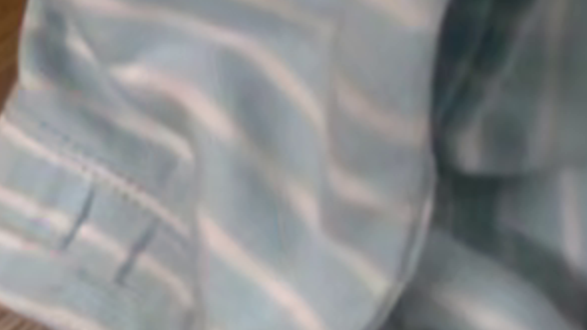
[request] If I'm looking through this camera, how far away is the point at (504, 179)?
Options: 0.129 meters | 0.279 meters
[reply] 0.129 meters
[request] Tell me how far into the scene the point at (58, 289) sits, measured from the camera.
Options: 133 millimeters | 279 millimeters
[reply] 133 millimeters
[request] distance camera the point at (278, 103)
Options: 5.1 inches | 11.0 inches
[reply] 5.1 inches
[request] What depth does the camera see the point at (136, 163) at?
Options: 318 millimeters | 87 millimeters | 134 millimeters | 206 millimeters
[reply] 134 millimeters
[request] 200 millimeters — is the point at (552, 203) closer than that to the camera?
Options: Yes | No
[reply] Yes
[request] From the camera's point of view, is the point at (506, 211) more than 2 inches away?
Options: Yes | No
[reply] Yes
